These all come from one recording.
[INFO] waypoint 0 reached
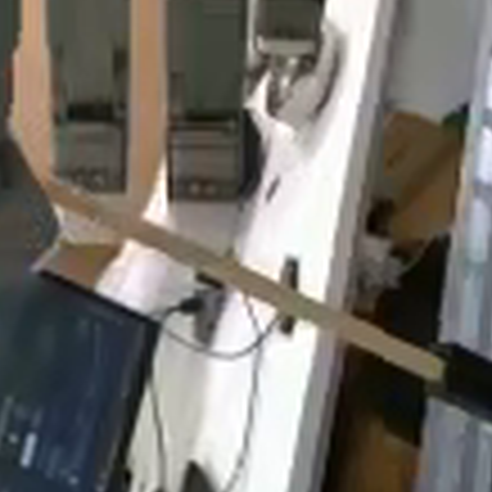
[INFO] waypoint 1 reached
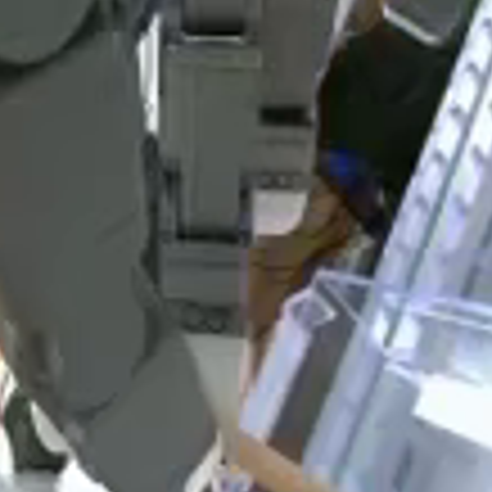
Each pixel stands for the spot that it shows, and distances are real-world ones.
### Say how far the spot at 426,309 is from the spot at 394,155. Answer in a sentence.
The actual distance between the spot at 426,309 and the spot at 394,155 is close to 72.6cm.

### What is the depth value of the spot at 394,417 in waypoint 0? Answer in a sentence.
The distance between the lens and the spot at 394,417 in waypoint 0 is 92.2cm.

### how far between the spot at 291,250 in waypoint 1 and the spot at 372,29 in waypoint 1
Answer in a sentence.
The spot at 291,250 in waypoint 1 and the spot at 372,29 in waypoint 1 sit about 75.9cm from each other.

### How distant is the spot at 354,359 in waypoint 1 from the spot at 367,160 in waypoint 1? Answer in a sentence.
A straight line from the spot at 367,160 in waypoint 1 to the spot at 354,359 in waypoint 1 would be 74.6cm long.

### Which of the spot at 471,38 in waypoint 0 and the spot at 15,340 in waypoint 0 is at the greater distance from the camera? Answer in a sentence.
Between the spot at 471,38 in waypoint 0 and the spot at 15,340 in waypoint 0, the greater distance from the camera belongs to the spot at 15,340 in waypoint 0.

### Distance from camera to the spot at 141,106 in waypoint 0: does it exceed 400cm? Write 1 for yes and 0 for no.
0

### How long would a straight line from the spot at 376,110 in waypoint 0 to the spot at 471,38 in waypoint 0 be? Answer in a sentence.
The distance from the spot at 376,110 in waypoint 0 to the spot at 471,38 in waypoint 0 is 15.5cm.

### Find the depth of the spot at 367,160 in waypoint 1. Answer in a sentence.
The camera is separated from the spot at 367,160 in waypoint 1 by 103.0cm.

